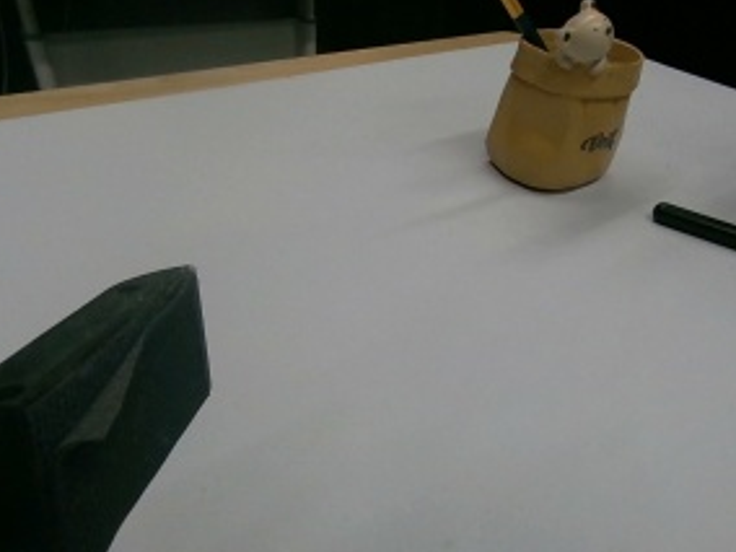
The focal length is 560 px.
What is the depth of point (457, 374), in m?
0.213
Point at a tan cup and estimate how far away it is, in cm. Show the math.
Location: (555, 128)
Endpoints: (503, 92), (620, 127)
Apparent size = sqrt((620 - 503)^2 + (127 - 92)^2) = 122 px
True size: about 7.2 cm
Distance from the camera = focal length * true size / apparent size = 560 * 7.2 / 122 = 33.0 cm
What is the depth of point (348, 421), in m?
0.191
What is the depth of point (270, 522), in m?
0.160
